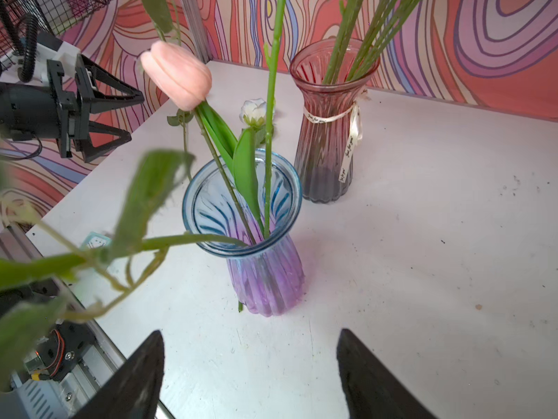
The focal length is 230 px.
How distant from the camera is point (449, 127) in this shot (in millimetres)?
510

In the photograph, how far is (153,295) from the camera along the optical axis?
37.2 cm

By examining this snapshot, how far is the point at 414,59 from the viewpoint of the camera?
0.554 m

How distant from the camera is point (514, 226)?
15.59 inches

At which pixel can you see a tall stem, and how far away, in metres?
(271,91), 0.161 metres

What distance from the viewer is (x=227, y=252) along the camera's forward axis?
165mm

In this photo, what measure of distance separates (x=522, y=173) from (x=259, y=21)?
0.655 meters

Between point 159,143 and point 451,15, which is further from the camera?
point 159,143

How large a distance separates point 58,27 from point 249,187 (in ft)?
1.562

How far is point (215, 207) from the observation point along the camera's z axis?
21.5 cm

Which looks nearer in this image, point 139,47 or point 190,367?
point 190,367

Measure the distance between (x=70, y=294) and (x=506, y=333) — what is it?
65.4 centimetres

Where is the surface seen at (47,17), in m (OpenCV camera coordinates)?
(-0.379, -0.296, 0.332)

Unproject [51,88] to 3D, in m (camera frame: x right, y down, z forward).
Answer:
(-0.270, -0.135, 0.242)

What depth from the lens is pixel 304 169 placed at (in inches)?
15.31

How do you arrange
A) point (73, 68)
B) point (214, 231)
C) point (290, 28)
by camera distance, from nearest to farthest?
point (214, 231) < point (73, 68) < point (290, 28)

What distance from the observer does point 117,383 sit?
0.062 m

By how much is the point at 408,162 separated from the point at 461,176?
7.9 cm
